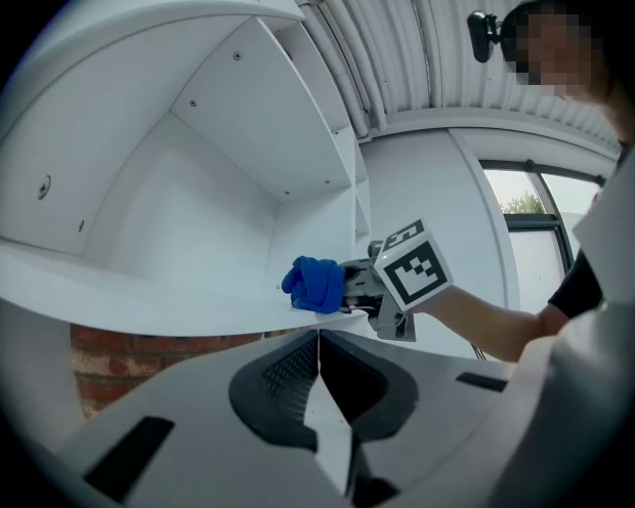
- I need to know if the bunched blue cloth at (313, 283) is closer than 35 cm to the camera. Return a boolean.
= True
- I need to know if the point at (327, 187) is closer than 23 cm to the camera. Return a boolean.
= False
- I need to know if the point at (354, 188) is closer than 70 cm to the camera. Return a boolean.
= True
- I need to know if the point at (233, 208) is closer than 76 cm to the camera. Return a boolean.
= True
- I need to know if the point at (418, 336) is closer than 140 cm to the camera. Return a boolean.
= True
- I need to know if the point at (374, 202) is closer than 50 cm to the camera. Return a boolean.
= False
